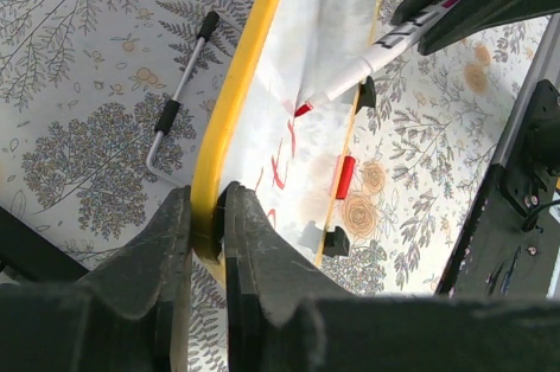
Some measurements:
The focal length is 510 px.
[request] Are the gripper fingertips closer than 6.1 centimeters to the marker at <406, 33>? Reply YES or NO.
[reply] NO
